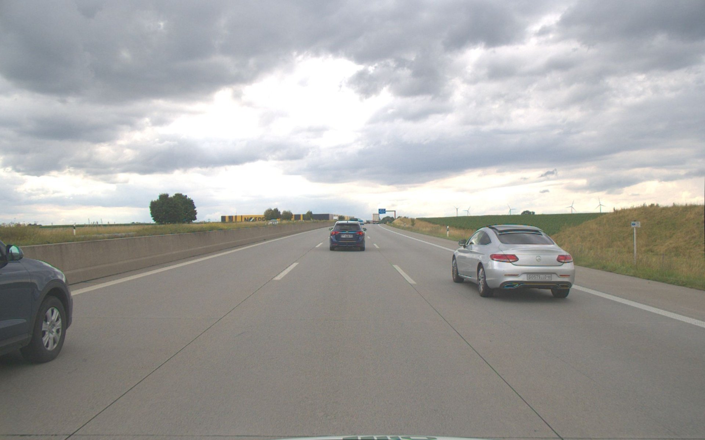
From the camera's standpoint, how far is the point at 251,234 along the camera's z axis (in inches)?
1516

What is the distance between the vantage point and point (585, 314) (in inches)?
393

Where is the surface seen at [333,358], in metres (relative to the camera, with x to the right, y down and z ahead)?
(-0.28, 1.50, 6.58)

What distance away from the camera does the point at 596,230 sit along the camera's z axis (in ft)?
206

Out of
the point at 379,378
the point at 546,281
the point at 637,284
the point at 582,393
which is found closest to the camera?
the point at 582,393

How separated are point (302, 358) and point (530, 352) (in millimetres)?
2679

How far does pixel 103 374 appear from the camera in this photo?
579 cm

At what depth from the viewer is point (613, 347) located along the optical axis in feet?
24.0

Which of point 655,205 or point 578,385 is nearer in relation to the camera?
point 578,385

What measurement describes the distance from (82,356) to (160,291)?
598 cm

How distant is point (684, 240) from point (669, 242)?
1.14m

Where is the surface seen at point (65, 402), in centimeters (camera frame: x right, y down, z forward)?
(-245, 149, 496)

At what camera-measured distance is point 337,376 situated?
5.81 m

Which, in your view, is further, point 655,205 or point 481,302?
point 655,205

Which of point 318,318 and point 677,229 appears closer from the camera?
point 318,318

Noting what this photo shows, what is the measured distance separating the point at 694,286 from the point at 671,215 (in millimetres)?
44985

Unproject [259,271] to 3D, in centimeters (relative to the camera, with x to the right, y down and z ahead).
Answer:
(-288, 153, 1729)

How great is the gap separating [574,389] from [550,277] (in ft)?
15.4

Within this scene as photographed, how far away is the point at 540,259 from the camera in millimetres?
10045

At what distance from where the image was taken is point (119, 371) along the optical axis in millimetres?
5966

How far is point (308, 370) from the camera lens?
19.7 feet

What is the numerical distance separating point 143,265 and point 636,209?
5692 centimetres

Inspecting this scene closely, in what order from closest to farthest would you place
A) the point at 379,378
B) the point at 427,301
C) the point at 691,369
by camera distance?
the point at 379,378
the point at 691,369
the point at 427,301
